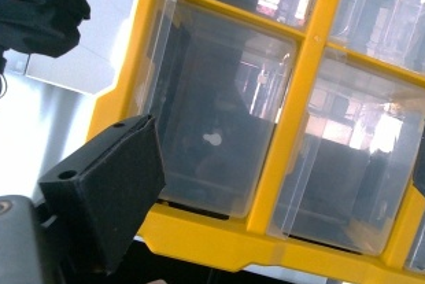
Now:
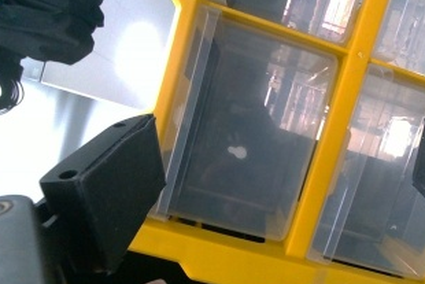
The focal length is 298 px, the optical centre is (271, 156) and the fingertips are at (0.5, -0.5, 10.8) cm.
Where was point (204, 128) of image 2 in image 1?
[170, 110]
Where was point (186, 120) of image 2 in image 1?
[148, 100]
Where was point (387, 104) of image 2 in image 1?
[343, 88]
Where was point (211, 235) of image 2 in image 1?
[178, 212]
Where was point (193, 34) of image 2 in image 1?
[155, 16]
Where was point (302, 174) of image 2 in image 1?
[262, 156]
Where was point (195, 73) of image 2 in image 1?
[155, 52]
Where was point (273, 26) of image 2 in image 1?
[234, 11]
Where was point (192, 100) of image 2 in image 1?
[153, 80]
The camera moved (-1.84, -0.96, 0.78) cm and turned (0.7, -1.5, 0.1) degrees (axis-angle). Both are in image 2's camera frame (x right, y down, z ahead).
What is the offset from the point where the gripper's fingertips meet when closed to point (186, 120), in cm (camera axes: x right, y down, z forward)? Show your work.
In image 1: (148, 100)
Lens distortion: small
Corrected for the turn = (148, 100) rotated by (-0.7, 1.5, -0.1) degrees = (157, 105)
Shift in x = 157 - 186 = -29 px
Pixels from centre = 157 - 271 = -114 px
Depth = (focal length * move right - pixels from centre * move ahead) / shift = (298 * (-1.84) - (-114) * 0.78) / (-29) = (-548.32 - (-88.92)) / (-29) = -459.4 / (-29) = 15.8 cm
Right of the camera = (x - centre x) * depth / focal length = (186 - 271) * 15.8 / 298 = -4.5 cm
Down from the camera = (y - centre y) * depth / focal length = (120 - 156) * 15.8 / 298 = -1.9 cm
Offset = (right, down, depth) - fingertips = (-4.5, -1.9, 15.8) - (0.5, -0.5, 10.8) = (-5.0, -1.4, 5.0) cm
Between the fingers? no
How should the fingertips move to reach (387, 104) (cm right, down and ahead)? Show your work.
In image 1: (343, 88)
Lens distortion: small
Corrected for the turn = (343, 88) rotated by (-0.7, 1.5, -0.1) degrees = (351, 91)
Shift in x = 351 - 387 = -36 px
Pixels from centre = 351 - 271 = 80 px
Depth = (focal length * move right - pixels from centre * move ahead) / shift = (298 * (-1.84) - 80 * 0.78) / (-36) = (-548.32 - 62.4) / (-36) = -610.72 / (-36) = 17.0 cm
Right of the camera = (x - centre x) * depth / focal length = (387 - 271) * 17.0 / 298 = 6.6 cm
Down from the camera = (y - centre y) * depth / focal length = (104 - 156) * 17.0 / 298 = -3.0 cm
Offset = (right, down, depth) - fingertips = (6.6, -3.0, 17.0) - (0.5, -0.5, 10.8) = (6.1, -2.5, 6.2) cm
Between the fingers? no
